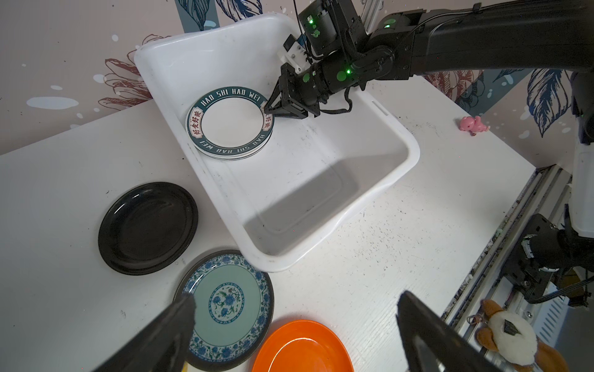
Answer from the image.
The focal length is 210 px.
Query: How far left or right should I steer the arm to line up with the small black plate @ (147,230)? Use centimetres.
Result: left 25.2 cm
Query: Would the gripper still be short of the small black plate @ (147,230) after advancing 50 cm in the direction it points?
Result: no
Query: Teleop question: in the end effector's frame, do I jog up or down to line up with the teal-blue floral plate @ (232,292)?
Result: down
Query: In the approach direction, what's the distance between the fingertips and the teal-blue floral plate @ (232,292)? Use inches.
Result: 6.6 in
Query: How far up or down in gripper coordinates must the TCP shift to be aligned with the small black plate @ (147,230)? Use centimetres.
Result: down 14.4 cm
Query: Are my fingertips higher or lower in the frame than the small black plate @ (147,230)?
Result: lower
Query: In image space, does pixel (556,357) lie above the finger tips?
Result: no
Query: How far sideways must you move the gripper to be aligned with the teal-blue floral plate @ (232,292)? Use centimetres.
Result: left 10.0 cm
